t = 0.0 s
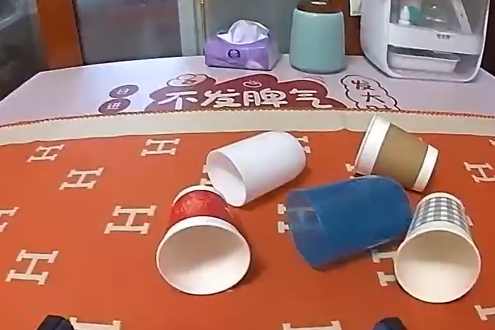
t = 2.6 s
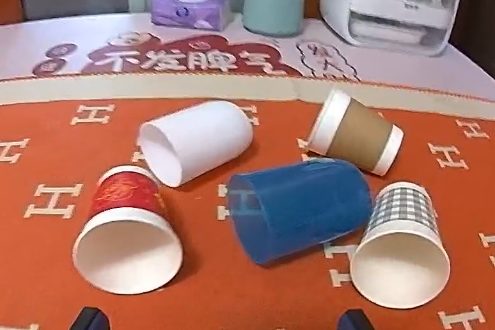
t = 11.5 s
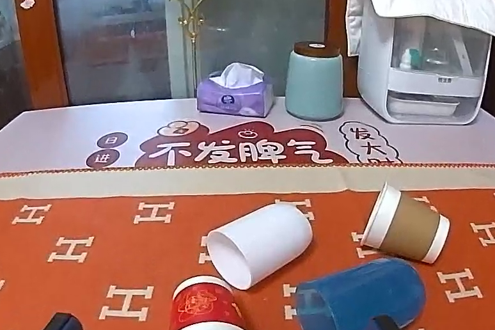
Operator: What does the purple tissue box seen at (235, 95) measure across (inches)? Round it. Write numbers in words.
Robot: Six inches.
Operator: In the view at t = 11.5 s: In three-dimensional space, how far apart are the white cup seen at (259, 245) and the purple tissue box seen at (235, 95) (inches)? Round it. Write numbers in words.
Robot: Seventeen inches.
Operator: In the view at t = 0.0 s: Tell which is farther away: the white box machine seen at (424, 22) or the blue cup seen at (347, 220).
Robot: The white box machine.
